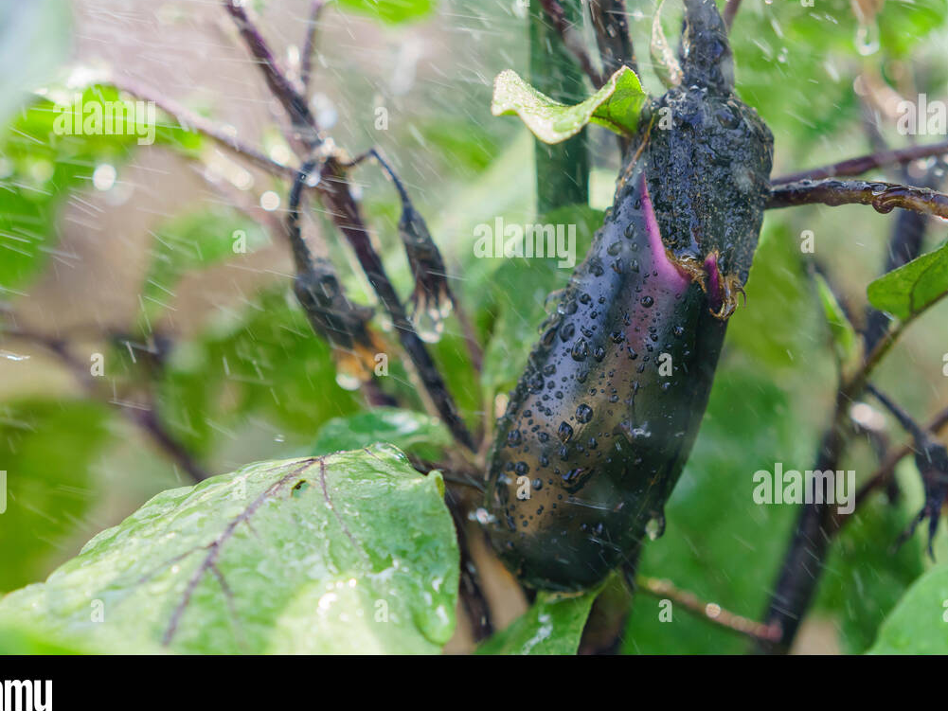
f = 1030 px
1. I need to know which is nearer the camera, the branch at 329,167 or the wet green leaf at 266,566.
The wet green leaf
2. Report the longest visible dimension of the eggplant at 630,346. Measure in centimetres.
13.1 cm
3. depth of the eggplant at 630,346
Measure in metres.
0.249 m
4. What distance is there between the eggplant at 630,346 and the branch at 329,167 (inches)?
4.7 in
